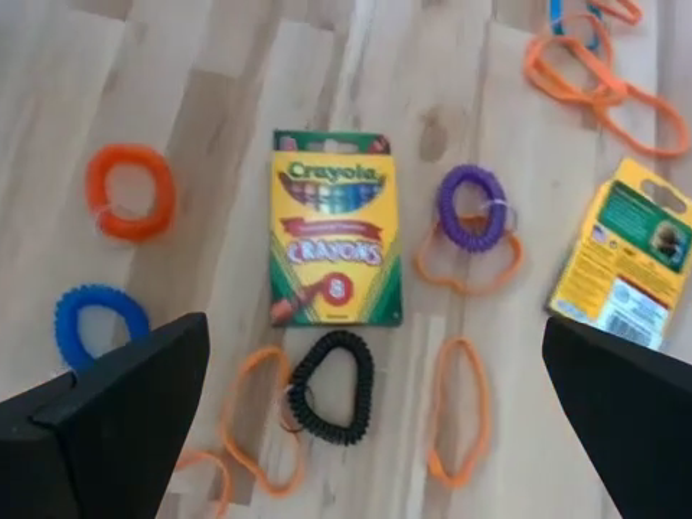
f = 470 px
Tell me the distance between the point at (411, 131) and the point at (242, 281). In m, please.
0.14

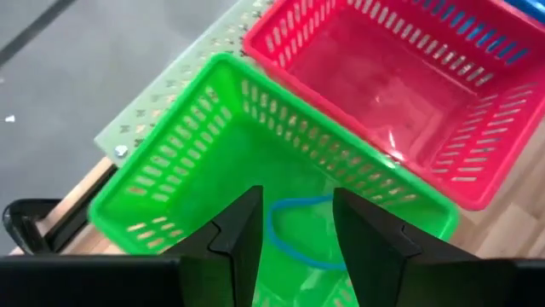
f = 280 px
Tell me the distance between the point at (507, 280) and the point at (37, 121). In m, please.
1.64

